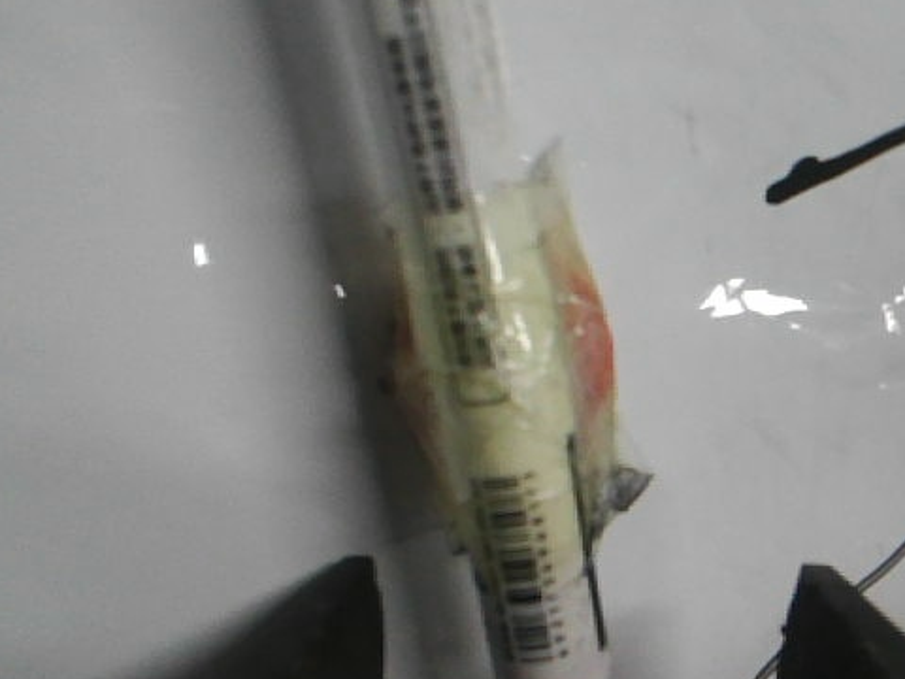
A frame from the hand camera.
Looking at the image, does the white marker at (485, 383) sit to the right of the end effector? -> nope
